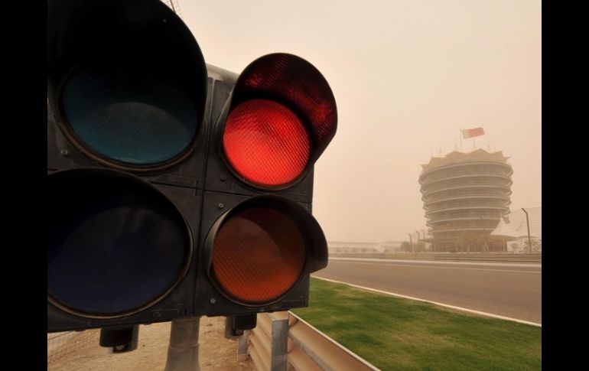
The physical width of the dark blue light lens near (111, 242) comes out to 0.298 m.
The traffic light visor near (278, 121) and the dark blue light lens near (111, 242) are 0.460 m apart.
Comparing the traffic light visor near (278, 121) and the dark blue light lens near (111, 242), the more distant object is the traffic light visor.
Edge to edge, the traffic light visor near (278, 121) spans 0.334 m.
